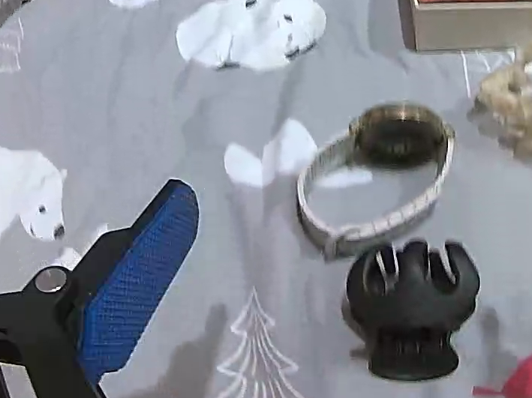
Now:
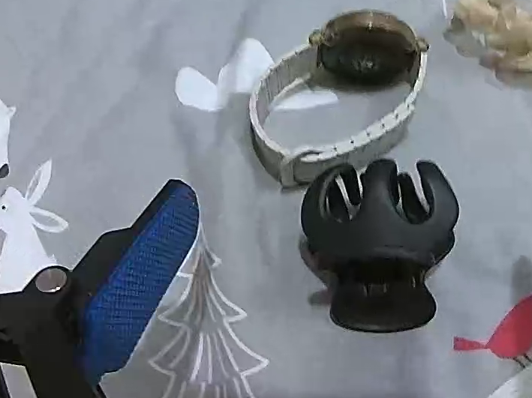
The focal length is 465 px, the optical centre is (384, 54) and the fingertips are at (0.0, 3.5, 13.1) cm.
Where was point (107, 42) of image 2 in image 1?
[153, 112]
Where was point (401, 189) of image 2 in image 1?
[430, 264]
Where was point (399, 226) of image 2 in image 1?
[429, 296]
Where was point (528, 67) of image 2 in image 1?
out of view
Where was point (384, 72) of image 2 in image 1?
[415, 154]
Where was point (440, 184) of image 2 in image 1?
[465, 262]
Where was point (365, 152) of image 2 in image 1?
[400, 230]
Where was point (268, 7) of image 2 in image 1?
[306, 86]
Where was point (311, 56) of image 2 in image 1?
[350, 142]
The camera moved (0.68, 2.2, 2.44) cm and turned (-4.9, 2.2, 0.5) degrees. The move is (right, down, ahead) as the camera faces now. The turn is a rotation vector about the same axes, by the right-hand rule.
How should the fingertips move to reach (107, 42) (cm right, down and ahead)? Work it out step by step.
Same point in image 1: (153, 112)
Lens distortion: too large to triangulate
Depth: about 23.0 cm
Right of the camera: about -15.7 cm
Down from the camera: about -0.7 cm
From the fingertips = (right, down, depth) - fingertips = (-15.7, -0.7, 23.0) - (0.0, 3.5, 13.1) = (-15.7, -4.2, 9.9) cm
Between the fingers? no
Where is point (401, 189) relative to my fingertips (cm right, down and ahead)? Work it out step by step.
Same point in image 1: (430, 264)
Lens distortion: too large to triangulate
Depth: about 13.7 cm
Right of the camera = (x - centre x) * depth / focal length = (401 - 384) * 13.7 / 465 = 0.5 cm
Down from the camera = (y - centre y) * depth / focal length = (189 - 54) * 13.7 / 465 = 4.0 cm
From the fingertips = (right, down, depth) - fingertips = (0.5, 4.0, 13.7) - (0.0, 3.5, 13.1) = (0.5, 0.5, 0.6) cm
Between the fingers? yes
